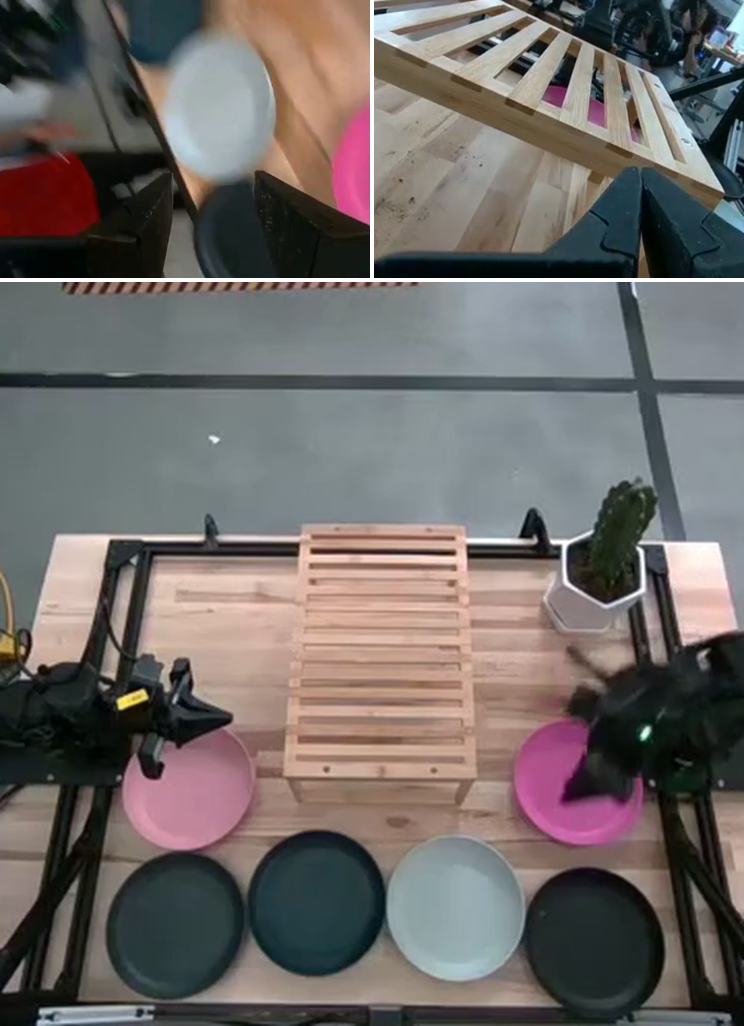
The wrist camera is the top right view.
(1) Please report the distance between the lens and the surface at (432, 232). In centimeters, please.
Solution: ~33.4 centimeters.
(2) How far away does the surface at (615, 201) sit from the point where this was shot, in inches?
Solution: ~3.1 inches.
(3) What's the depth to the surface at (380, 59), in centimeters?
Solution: ~18.6 centimeters.
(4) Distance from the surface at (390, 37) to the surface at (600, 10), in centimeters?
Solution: ~56.4 centimeters.
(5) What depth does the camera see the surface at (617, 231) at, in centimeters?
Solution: ~6.6 centimeters.
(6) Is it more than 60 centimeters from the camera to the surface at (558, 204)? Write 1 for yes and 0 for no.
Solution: 0
